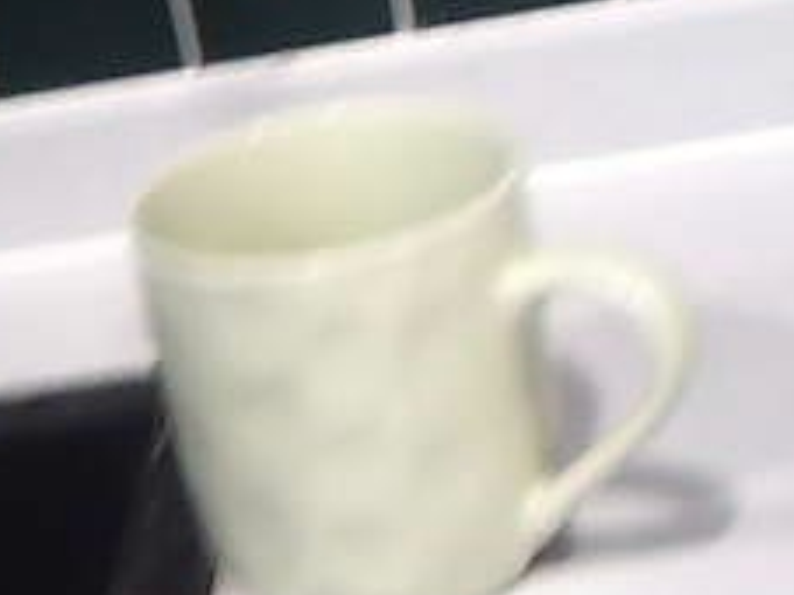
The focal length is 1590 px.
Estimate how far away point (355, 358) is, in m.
0.316
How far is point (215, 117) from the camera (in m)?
0.563
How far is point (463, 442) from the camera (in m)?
0.329
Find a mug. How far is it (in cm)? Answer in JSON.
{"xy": [355, 362], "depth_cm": 31.6}
